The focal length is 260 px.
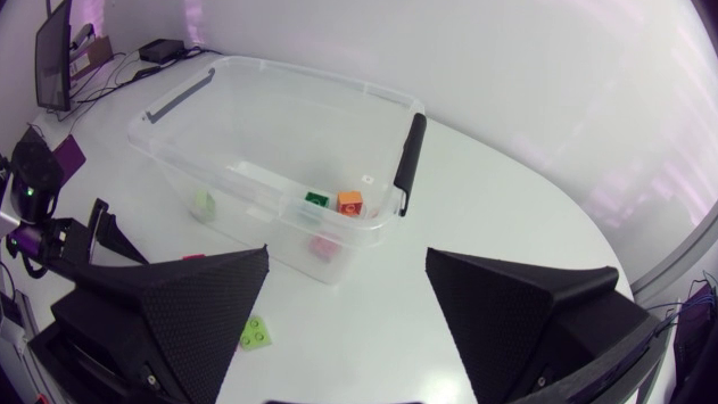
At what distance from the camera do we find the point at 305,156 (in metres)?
0.359

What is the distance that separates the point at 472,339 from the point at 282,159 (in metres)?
0.360

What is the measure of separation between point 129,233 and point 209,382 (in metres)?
0.387

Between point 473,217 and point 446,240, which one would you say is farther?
point 473,217

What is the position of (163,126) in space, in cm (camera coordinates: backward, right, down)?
(-22.9, -22.8, -8.5)

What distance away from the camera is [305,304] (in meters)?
0.286

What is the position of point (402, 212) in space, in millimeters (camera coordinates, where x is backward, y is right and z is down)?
(-176, 30, 7)

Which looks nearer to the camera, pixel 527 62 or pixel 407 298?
pixel 407 298

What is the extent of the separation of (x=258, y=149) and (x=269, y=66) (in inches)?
5.47

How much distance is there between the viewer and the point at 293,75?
282 mm

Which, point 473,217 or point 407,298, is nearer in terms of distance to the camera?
point 407,298

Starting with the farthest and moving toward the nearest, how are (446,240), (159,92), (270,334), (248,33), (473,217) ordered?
(248,33) → (159,92) → (473,217) → (446,240) → (270,334)

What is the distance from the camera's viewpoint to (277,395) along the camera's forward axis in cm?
21.2

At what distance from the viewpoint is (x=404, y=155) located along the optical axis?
0.194m

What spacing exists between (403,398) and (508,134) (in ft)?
1.857

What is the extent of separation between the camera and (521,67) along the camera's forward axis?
0.403 m

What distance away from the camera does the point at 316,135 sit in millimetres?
330

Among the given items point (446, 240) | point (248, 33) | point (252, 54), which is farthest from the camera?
point (252, 54)

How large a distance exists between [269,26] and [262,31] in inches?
1.24

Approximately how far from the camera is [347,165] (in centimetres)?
34.8

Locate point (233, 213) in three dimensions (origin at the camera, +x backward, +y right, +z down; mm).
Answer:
(-237, -124, 12)

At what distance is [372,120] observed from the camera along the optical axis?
0.291 meters

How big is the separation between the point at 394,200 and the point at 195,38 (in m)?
1.031
